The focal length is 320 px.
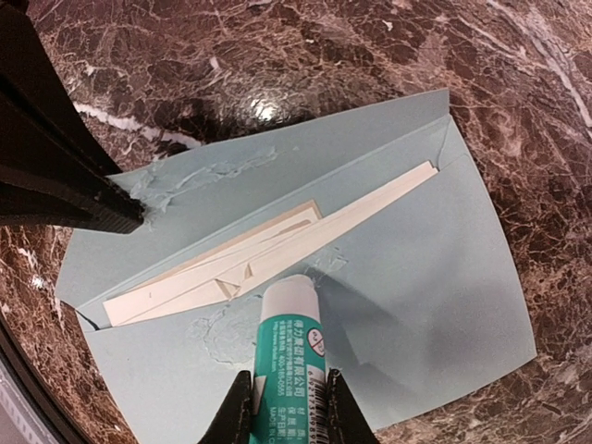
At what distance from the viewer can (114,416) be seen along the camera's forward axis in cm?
15.7

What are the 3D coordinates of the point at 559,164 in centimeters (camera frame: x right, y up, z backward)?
(11.4, 2.5, -9.8)

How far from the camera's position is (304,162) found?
0.115 meters

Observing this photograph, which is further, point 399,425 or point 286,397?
point 399,425

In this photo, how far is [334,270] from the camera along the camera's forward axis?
120mm

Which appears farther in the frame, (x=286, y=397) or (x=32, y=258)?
(x=32, y=258)

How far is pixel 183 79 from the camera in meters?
0.139

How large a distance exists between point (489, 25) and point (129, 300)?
0.721 ft

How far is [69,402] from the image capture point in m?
0.169

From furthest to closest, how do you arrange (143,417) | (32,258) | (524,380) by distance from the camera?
(32,258), (143,417), (524,380)

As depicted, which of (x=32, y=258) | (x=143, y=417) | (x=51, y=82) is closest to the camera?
(x=51, y=82)

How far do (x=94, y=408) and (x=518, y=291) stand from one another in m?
0.251

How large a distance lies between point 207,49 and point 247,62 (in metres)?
0.024

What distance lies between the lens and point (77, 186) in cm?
7.3

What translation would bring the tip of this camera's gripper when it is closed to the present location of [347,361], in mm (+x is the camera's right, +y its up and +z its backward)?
(24, -5, -27)

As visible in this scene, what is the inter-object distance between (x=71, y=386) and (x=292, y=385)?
18.9 centimetres

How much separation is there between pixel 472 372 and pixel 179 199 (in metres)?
0.136

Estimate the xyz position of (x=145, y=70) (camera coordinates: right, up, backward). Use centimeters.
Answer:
(-7.6, 8.1, -14.5)

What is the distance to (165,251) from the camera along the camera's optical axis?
0.134m

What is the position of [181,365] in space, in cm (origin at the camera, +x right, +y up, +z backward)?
(-5.2, -7.1, -14.0)

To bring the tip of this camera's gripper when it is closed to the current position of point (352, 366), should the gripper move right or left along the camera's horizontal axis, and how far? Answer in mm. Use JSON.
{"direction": "right", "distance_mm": 27}

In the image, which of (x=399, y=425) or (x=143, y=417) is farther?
(x=143, y=417)

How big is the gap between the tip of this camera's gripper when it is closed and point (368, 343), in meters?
0.041

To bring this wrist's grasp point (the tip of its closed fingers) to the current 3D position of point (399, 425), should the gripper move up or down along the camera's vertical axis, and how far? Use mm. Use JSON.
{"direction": "down", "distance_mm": 38}

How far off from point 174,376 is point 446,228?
0.471 feet

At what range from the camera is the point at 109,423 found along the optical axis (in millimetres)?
158

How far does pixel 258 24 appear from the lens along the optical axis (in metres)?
0.129
